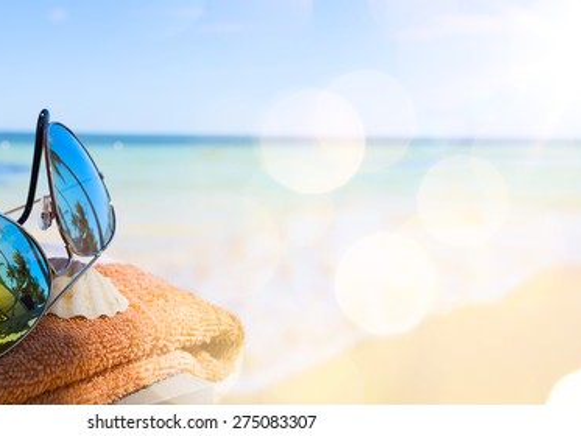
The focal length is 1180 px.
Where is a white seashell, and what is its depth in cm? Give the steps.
Position in the image: (86, 295)
Edges: (52, 287), (128, 302)
Apparent span = sqrt((128 - 52)^2 + (302 - 287)^2) = 77 px
Physical span ≈ 2.9 cm
Distance = focal length * physical span / apparent span = 1180 * 2.9 / 77 = 44.4 cm
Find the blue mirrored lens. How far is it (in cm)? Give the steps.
Position in the image: (78, 193)
Edges: (56, 123), (97, 253)
Apparent span = sqrt((97 - 56)^2 + (253 - 123)^2) = 136 px
Physical span ≈ 5.4 cm
Distance = focal length * physical span / apparent span = 1180 * 5.4 / 136 = 46.9 cm
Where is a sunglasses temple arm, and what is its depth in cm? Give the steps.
Position in the image: (35, 164)
Edges: (24, 223), (44, 111)
Apparent span = sqrt((44 - 24)^2 + (223 - 111)^2) = 114 px
Physical span ≈ 4.3 cm
Distance = focal length * physical span / apparent span = 1180 * 4.3 / 114 = 44.5 cm
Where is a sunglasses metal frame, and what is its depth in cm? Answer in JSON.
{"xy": [19, 225], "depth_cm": 43.1}
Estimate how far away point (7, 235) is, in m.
0.423
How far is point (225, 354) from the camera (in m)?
0.489
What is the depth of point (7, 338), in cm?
40.3
